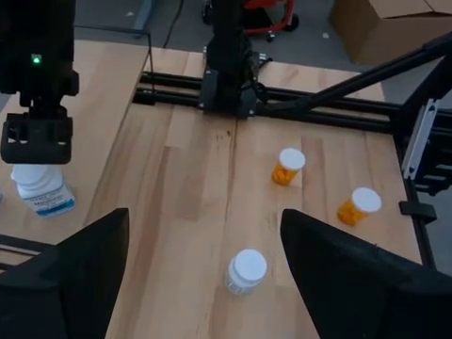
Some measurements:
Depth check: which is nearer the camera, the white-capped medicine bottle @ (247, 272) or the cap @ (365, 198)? The white-capped medicine bottle.
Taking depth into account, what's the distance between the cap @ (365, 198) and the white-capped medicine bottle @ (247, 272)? Approximately 0.252 metres.
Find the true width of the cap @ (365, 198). Approximately 0.046 metres.
